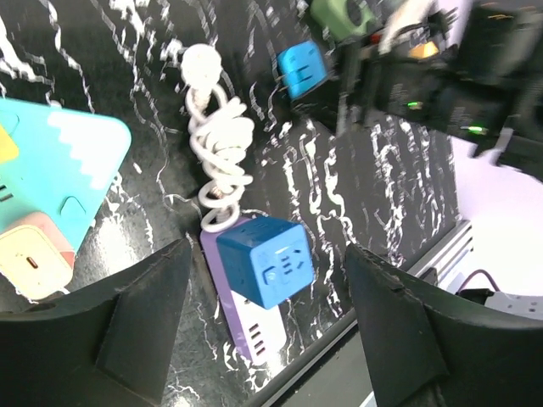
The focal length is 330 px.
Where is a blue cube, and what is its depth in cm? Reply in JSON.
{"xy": [265, 252], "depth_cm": 26.9}
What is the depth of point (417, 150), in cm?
61.1
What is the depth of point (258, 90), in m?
0.372
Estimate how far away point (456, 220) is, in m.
0.740
